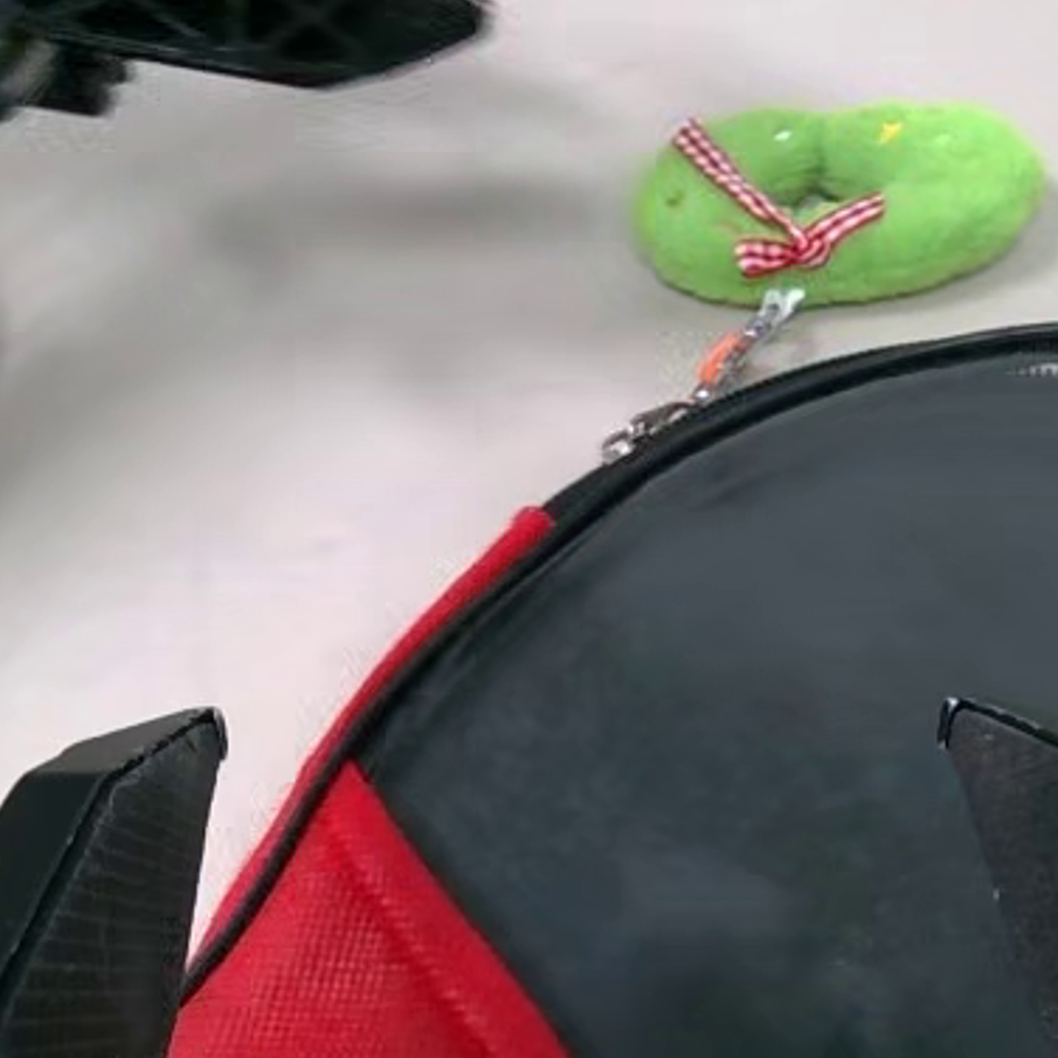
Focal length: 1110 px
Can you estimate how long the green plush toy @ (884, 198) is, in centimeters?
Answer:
8.2 centimeters
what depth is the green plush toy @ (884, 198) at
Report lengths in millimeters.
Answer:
231 millimeters
